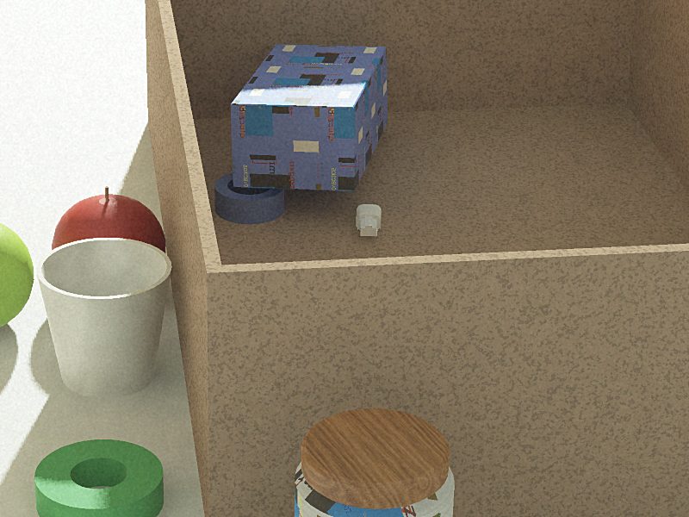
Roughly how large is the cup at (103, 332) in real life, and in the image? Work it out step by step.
Physical size ~ 10.1 cm
Edges: (103, 238), (103, 397)
Size in pixels = 397 - 238 = 159 px
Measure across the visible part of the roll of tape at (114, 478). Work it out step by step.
Physical size ~ 7.1 cm
Edges: (34, 478), (163, 478)
Size in pixels = 163 - 34 = 129 px
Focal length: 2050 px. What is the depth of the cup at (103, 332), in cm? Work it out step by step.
Distance = focal length * physical size / size in pixels = 2050 * 10.1 / 159 = 130.2 cm
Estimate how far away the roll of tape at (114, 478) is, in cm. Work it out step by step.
Distance = focal length * physical size / size in pixels = 2050 * 7.1 / 129 = 112.8 cm
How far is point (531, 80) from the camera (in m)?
1.664
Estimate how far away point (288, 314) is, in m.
1.053
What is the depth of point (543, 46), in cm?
165.2
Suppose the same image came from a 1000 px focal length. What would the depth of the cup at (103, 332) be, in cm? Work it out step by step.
Distance = focal length * physical size / size in pixels = 1000 * 10.1 / 159 = 63.5 cm
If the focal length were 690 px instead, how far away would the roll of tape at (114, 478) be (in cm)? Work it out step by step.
Distance = focal length * physical size / size in pixels = 690 * 7.1 / 129 = 38.0 cm
